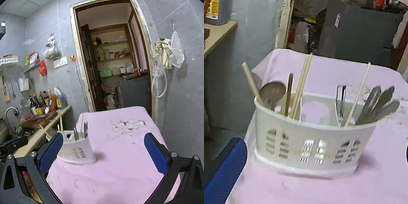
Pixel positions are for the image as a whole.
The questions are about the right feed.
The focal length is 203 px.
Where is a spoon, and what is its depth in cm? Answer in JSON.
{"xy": [272, 92], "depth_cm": 28.2}
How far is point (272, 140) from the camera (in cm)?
28.2
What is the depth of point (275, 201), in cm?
25.8
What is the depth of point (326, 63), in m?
0.696
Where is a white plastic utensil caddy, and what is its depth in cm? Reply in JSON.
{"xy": [313, 143], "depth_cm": 27.9}
